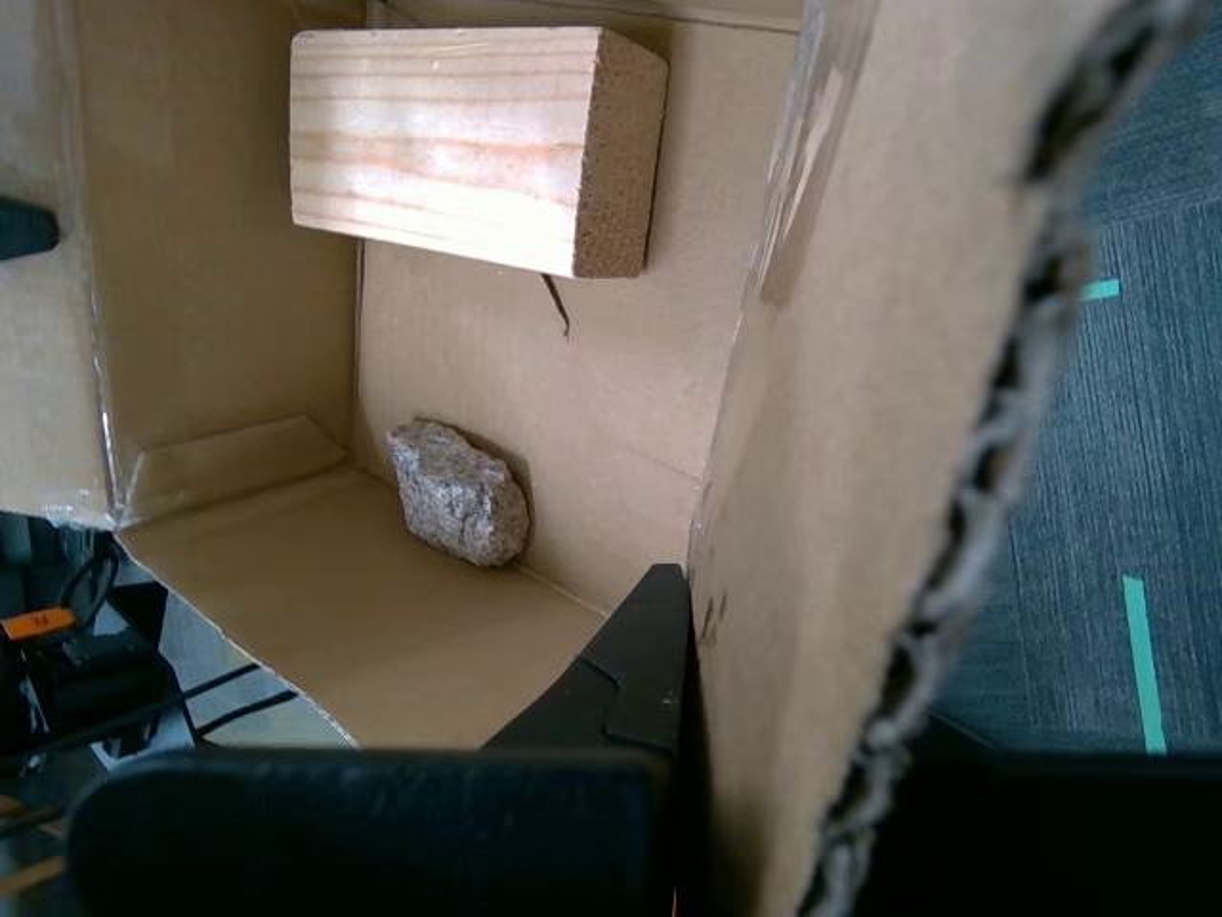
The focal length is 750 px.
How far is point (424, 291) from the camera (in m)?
0.284
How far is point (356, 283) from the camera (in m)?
0.302
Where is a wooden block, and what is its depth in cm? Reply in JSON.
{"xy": [493, 144], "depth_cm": 19.8}
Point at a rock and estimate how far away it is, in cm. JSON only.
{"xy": [464, 505], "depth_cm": 27.6}
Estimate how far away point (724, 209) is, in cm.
20.7
